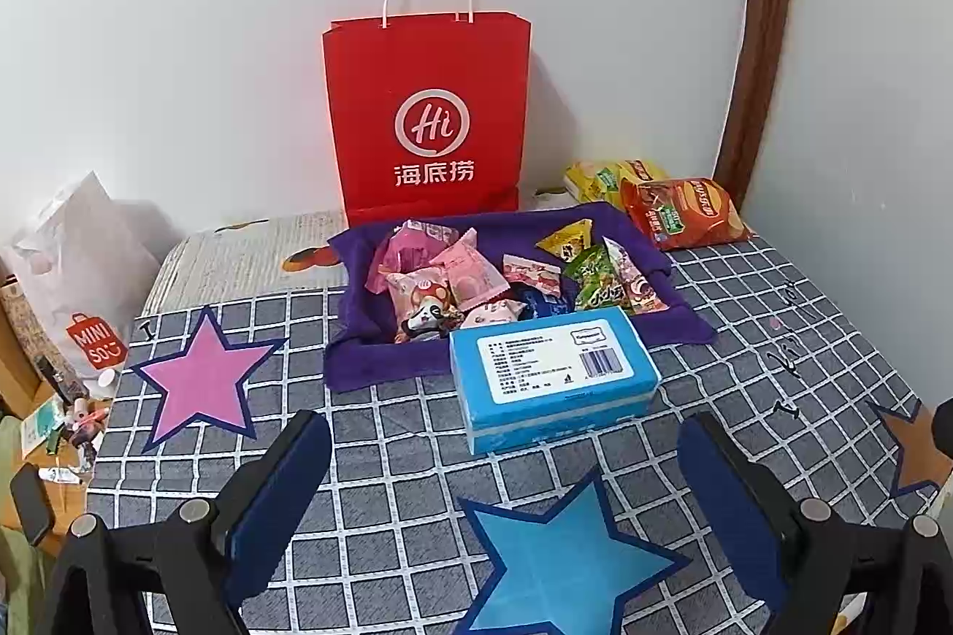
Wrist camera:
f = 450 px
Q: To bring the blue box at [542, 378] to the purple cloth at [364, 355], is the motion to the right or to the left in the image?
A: left
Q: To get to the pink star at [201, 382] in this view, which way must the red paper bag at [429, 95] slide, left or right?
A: left
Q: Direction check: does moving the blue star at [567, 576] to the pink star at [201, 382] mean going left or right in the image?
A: left
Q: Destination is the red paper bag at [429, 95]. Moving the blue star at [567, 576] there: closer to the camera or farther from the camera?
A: farther
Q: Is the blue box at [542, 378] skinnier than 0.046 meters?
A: no
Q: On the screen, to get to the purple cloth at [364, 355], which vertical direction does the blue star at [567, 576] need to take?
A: up
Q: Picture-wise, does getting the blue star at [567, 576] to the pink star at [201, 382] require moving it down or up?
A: up
